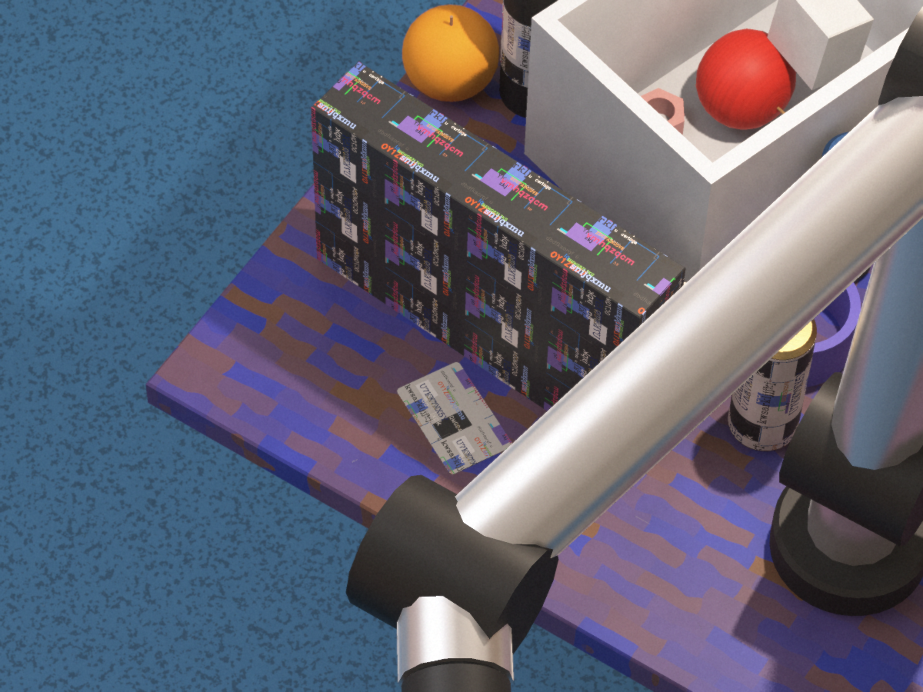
1. camera to the card @ (454, 417) distance pls
(A) 1.12 m (B) 2.36 m (C) 4.94 m (D) 0.54 m
(B)
2. the camera and the box @ (474, 241) more than 4.2 m apart?
(A) Yes (B) No
(B)
3. Distance of the block @ (820, 37) from the lens?
(A) 1.46 m (B) 2.40 m
(B)
4. From this vantage point, how far off is pixel (688, 260)?
(A) 2.37 m (B) 1.65 m
(A)
5. What's the camera depth reading for pixel (628, 319)?
(A) 0.81 m (B) 0.49 m (C) 1.33 m (D) 2.19 m
(D)
